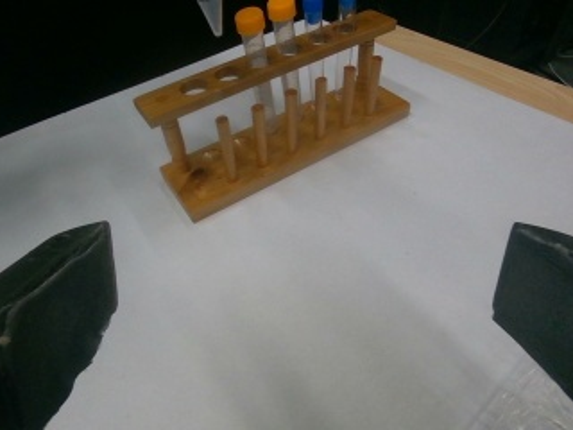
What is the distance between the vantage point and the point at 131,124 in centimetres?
41.5

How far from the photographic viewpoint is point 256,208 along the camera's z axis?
32.1 cm

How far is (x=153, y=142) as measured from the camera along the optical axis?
390mm

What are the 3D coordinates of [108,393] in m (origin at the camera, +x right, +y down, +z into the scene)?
(-0.107, 0.107, 0.225)

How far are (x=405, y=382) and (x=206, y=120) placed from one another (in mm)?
310

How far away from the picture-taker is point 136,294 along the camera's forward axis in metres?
0.270

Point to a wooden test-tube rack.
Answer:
[280, 115]

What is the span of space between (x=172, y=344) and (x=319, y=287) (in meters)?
0.104

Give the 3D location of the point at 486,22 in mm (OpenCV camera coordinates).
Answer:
(678, -656, 1359)

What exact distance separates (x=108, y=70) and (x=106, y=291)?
61.5 centimetres

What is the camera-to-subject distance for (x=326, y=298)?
0.263 metres

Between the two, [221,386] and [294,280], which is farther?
[294,280]

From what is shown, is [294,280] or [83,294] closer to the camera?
[83,294]

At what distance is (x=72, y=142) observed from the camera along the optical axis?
399 millimetres

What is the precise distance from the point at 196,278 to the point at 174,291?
17mm

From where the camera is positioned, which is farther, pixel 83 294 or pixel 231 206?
pixel 231 206

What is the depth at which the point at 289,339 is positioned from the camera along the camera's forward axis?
0.244 meters

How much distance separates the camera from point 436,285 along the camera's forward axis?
26.6 centimetres
